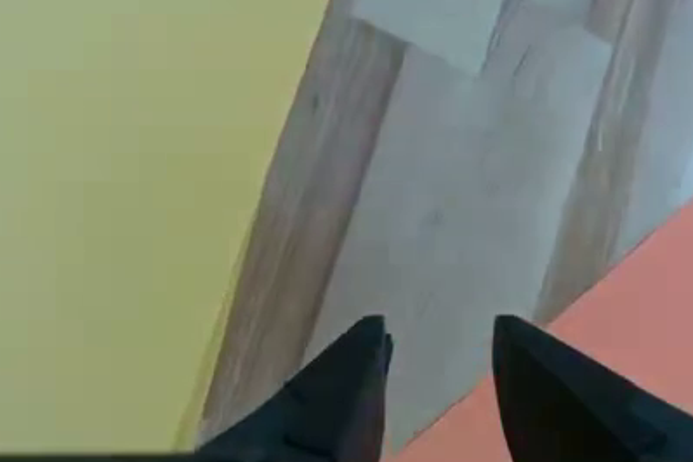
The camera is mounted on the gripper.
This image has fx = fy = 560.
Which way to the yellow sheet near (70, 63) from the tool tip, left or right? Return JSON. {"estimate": "left"}
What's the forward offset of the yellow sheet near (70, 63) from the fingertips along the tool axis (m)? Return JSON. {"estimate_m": 0.053}
